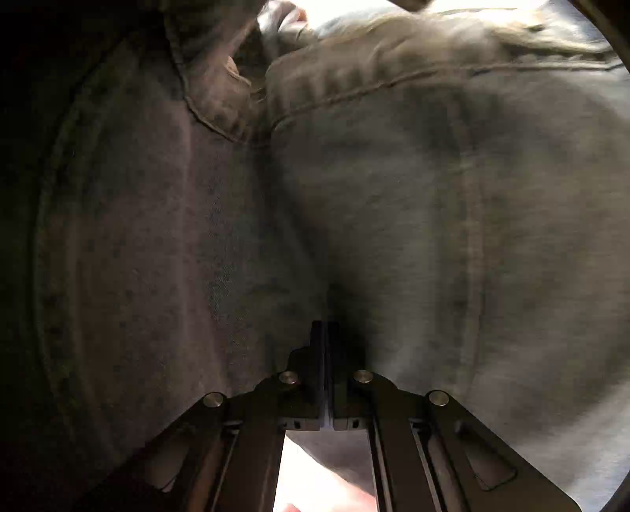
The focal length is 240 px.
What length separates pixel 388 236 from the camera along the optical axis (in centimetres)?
9.7

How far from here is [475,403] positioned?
0.085m

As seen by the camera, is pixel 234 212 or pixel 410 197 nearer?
pixel 410 197

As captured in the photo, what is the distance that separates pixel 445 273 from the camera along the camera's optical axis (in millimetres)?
87

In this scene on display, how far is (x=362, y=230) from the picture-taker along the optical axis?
0.337 ft

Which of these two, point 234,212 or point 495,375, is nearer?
point 495,375

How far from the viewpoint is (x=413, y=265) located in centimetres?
9.4

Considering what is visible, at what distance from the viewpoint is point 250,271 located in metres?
0.133

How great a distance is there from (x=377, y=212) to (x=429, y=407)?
78 mm

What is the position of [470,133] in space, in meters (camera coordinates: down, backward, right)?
(-0.054, -0.069, 0.059)

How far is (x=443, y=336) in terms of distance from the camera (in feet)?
0.299

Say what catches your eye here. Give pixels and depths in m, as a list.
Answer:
- shadowed jeans [433, 217]: 0.086 m

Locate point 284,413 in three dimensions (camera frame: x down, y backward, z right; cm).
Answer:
(4.6, -6.7, -1.1)

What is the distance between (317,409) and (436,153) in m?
0.104

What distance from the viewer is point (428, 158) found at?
0.082m

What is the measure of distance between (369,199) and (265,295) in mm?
76
